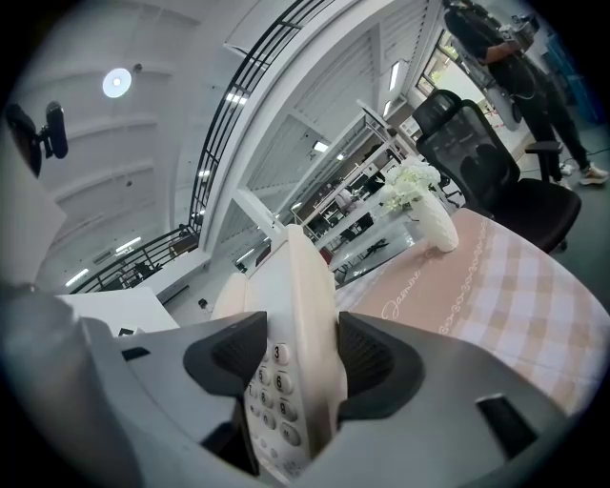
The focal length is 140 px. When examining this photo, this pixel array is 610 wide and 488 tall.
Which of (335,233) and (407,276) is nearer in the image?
(407,276)

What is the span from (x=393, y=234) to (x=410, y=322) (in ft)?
8.79

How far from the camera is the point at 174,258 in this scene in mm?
3248

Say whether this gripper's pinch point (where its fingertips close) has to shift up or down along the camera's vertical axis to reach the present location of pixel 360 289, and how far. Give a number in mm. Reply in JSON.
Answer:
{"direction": "down", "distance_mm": 128}

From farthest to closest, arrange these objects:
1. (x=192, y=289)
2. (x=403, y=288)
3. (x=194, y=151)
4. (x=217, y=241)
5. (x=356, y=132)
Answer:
(x=194, y=151), (x=192, y=289), (x=217, y=241), (x=356, y=132), (x=403, y=288)

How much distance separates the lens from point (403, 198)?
257 mm

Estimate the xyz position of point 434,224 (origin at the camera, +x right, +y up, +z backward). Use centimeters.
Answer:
(31.8, 4.4, -28.0)

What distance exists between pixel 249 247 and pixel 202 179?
324.5cm

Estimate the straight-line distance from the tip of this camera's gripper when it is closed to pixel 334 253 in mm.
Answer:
2835

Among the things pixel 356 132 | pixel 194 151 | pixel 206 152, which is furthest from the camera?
pixel 194 151

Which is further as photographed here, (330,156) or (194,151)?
(194,151)

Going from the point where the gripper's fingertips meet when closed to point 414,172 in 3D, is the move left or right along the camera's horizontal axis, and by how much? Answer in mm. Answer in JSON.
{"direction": "right", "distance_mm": 235}

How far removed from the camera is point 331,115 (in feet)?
8.15

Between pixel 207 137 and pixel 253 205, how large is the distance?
1.79 m

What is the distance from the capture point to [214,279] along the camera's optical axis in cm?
430.9

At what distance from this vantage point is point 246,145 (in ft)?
5.68

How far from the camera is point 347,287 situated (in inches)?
24.17

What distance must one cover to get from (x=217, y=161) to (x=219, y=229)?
4.577 ft

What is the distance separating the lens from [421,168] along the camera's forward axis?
23.1 centimetres

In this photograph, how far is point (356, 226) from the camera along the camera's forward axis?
3032 mm

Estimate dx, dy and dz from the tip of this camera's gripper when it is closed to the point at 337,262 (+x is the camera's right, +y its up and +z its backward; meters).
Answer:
(0.553, -0.271, -2.164)

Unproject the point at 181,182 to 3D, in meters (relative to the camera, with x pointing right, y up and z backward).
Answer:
(-5.128, 2.518, -4.688)

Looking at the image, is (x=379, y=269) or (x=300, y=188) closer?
(x=379, y=269)

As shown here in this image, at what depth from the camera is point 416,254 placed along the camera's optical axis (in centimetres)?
40.1

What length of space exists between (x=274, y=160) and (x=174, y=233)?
147.69 inches

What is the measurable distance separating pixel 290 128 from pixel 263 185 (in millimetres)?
1529

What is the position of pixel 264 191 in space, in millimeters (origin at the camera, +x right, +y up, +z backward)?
(-1012, 1318, -3497)
